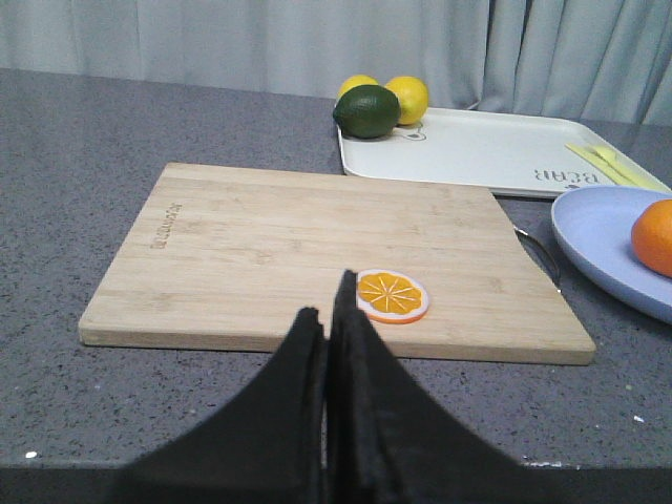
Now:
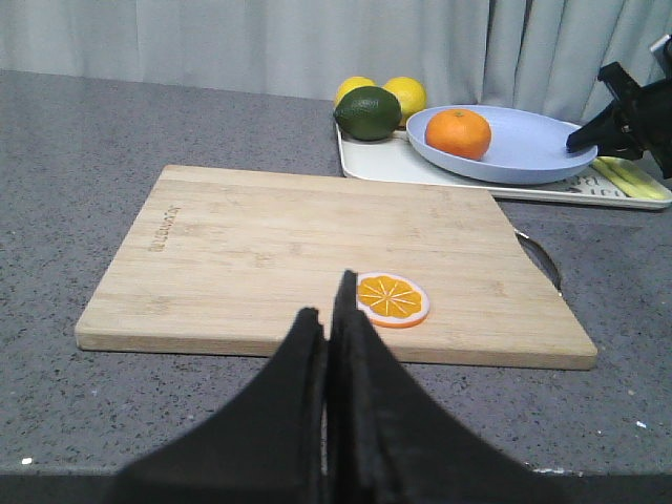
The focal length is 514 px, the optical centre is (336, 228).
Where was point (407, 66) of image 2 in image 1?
[408, 65]
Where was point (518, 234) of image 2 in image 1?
[517, 231]
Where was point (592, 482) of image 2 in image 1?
[590, 476]
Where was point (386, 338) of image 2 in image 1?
[386, 334]
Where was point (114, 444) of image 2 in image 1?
[118, 438]
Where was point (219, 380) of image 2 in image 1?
[221, 375]
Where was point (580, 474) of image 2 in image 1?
[577, 467]
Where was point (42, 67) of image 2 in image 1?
[44, 66]
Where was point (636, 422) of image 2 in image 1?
[634, 416]
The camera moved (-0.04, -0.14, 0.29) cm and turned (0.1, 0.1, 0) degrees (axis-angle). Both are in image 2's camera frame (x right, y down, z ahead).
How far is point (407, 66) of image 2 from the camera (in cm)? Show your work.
In image 1: (408, 65)
Lens distortion: small
Without the rotation = (408, 65) rotated by (-0.1, -0.1, 0) degrees = (407, 66)
Parallax in x = 407 − 407 = 0 px, too small to triangulate
Estimated depth ≈ 80.0 cm
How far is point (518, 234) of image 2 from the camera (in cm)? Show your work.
In image 1: (517, 231)
Lens distortion: small
Without the rotation = (517, 231) rotated by (-0.1, -0.1, 0) degrees = (516, 232)
Parallax in x = 516 − 518 = -2 px, too small to triangulate
Estimated depth ≈ 48.2 cm
